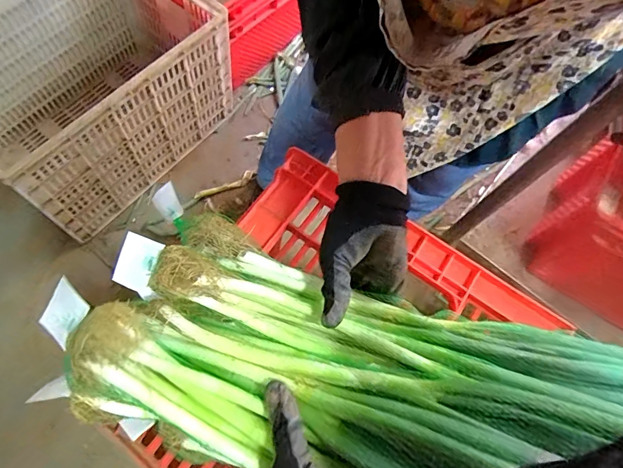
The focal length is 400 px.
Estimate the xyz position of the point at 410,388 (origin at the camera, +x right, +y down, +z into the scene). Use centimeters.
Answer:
(7.8, 12.4, 34.1)

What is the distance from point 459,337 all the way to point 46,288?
40.35 inches

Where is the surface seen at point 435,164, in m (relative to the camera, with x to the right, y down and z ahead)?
(0.201, -0.116, 0.679)

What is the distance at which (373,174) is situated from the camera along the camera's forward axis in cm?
37.5

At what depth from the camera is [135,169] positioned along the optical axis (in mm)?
1089

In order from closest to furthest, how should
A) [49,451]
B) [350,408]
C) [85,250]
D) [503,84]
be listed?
[350,408] → [503,84] → [49,451] → [85,250]

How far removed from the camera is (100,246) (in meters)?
1.108

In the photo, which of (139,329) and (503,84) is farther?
(503,84)

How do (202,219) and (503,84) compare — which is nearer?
(202,219)

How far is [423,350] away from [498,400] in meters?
0.070

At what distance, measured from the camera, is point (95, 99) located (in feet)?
4.146

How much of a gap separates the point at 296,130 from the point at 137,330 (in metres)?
0.574

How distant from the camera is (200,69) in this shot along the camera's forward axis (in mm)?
1010

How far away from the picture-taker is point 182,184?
46.53 inches

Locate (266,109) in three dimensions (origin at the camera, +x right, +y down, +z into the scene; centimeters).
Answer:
(-15.8, -42.8, 133.2)

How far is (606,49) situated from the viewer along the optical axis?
0.475 m

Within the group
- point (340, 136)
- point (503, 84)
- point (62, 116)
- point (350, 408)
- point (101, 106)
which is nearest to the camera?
point (350, 408)

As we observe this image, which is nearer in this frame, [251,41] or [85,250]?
[85,250]

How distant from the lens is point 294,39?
139.8 cm

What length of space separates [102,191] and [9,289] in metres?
0.400

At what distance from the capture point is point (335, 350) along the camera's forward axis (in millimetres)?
372

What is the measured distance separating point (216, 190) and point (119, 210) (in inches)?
11.54

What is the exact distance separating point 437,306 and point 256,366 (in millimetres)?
251
